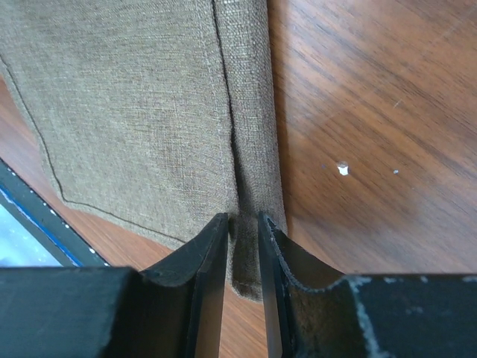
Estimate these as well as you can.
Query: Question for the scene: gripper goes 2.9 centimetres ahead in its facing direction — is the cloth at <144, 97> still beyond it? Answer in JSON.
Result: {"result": true}
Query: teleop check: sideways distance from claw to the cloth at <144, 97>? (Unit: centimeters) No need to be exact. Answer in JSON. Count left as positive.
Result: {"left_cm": 5}
